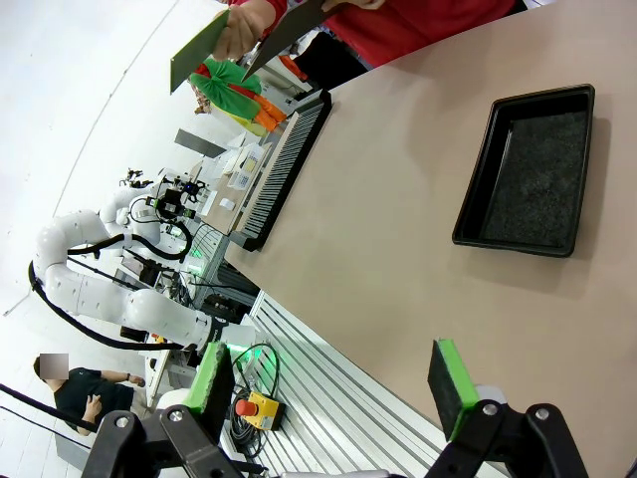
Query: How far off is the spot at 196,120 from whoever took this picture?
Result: 5079 mm.
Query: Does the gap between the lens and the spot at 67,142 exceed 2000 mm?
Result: Yes
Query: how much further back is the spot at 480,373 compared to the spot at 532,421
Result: Roughly 212 mm.
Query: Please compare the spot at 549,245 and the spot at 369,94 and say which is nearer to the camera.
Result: Going with the spot at 549,245.
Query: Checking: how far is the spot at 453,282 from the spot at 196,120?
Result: About 5502 mm, straight-line.
